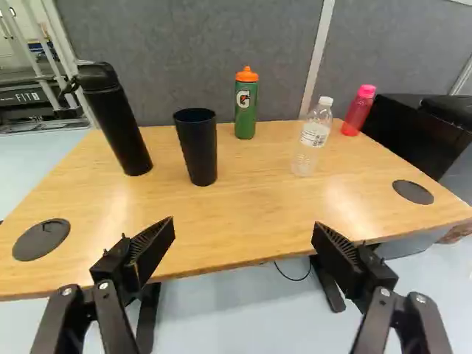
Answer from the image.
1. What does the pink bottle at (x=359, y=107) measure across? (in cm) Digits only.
6.6
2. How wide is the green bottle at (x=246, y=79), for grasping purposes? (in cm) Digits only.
6.7
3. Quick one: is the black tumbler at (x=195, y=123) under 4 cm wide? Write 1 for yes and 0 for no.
0
